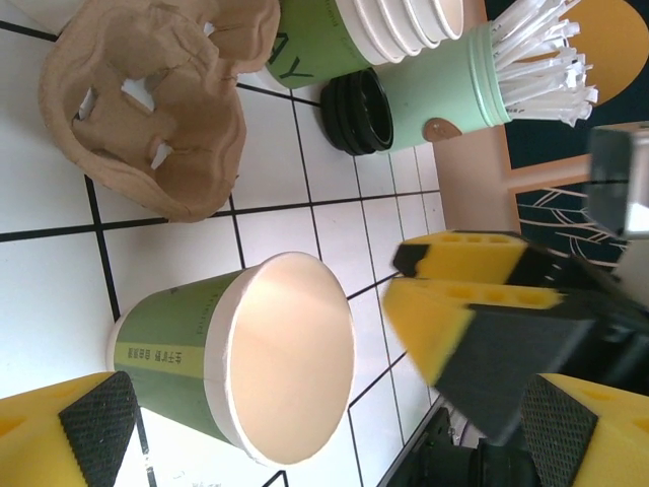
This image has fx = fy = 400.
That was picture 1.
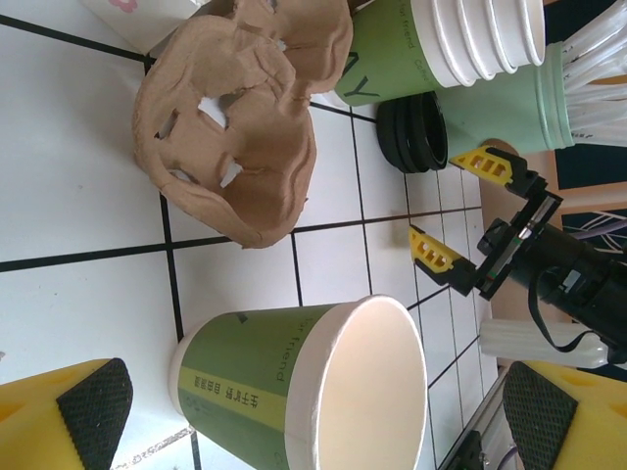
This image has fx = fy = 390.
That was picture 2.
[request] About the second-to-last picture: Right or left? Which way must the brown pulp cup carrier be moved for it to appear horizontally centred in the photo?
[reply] right
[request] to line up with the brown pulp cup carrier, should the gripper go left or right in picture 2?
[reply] left
